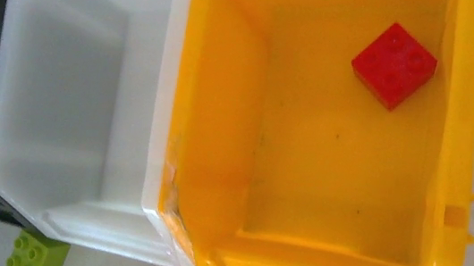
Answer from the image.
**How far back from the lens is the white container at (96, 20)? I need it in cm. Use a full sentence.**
The white container at (96, 20) appears at a camera distance of 23.7 centimeters.

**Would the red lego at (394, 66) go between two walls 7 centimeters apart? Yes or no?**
Yes.

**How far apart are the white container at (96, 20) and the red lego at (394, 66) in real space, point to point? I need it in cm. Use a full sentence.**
The direct distance between the white container at (96, 20) and the red lego at (394, 66) works out to 19.9 centimeters.

